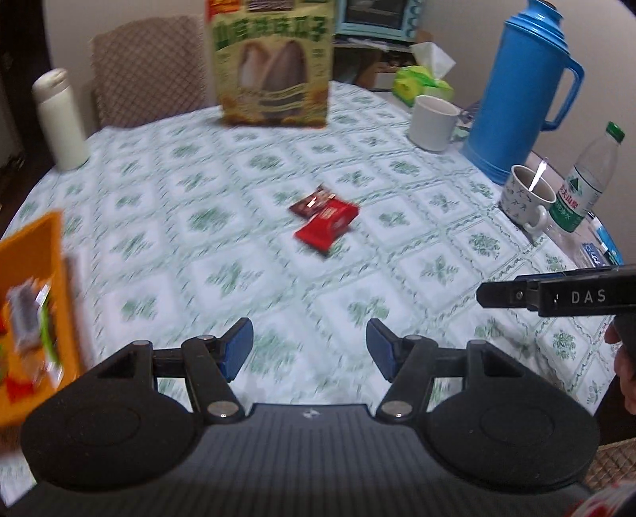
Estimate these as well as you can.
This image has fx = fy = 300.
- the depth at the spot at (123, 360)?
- Its depth is about 77 mm.
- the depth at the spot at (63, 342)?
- Its depth is about 154 mm.
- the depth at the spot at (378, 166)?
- Its depth is about 431 mm.
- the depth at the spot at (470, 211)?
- Its depth is about 383 mm.
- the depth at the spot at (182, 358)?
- Its depth is about 87 mm.
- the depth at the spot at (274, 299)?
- Its depth is about 272 mm.
